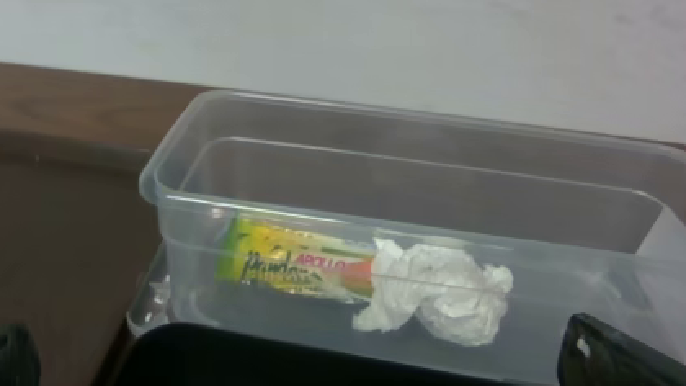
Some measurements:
[INFO] the white tissue @ x=432, y=285 horizontal side vs hand: Right.
[INFO] the white tissue @ x=432, y=285 z distance from camera: 26 centimeters.
